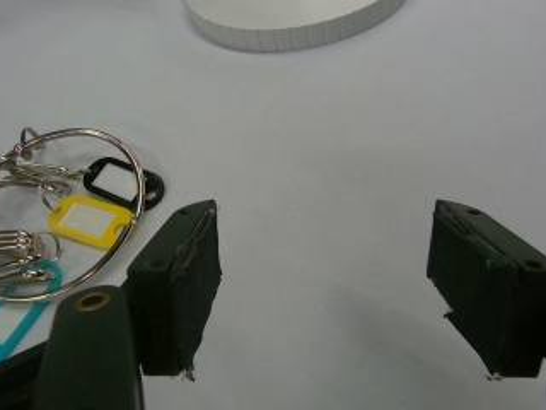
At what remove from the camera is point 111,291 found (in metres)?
0.072

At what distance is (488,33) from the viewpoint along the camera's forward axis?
0.688 ft

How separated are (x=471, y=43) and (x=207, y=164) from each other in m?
0.166

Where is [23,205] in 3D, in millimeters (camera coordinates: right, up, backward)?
(-131, 0, -202)

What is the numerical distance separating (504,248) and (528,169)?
0.113 m

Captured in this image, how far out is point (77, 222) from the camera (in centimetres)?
18.4

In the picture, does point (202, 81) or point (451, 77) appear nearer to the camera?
point (451, 77)

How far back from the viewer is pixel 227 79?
0.230 meters

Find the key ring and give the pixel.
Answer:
(50,231)

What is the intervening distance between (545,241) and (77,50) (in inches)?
12.55

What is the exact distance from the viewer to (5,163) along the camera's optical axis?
0.193 m

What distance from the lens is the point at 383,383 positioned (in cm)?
12.4

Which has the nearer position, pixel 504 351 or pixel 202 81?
pixel 504 351

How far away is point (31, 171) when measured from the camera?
198mm

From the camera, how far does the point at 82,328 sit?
2.48 inches

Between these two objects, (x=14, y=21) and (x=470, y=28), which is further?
(x=14, y=21)

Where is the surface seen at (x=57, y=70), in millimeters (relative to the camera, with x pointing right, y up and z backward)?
(-154, 96, -272)

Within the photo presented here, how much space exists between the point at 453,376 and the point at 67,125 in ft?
0.798
